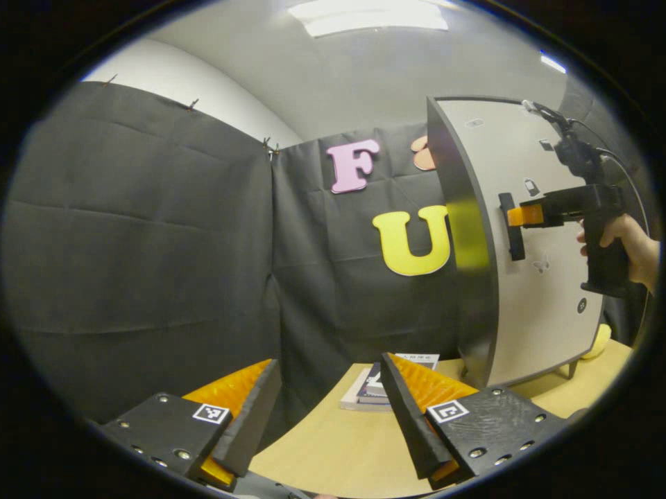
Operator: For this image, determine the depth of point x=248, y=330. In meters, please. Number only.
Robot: 0.814
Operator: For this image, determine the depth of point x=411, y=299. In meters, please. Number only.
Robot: 0.856
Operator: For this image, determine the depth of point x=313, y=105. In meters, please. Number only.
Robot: 1.925
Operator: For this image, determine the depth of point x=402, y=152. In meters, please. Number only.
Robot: 1.015
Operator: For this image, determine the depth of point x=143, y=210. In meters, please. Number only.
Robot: 0.498
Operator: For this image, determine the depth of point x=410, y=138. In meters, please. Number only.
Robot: 1.016
